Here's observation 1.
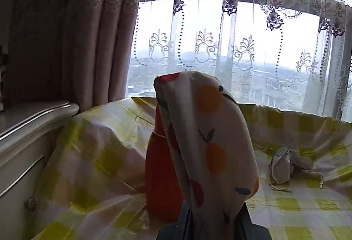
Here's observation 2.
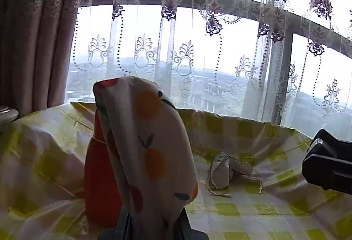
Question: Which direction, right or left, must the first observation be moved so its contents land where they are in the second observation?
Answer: left

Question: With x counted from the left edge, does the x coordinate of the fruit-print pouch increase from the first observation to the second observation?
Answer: no

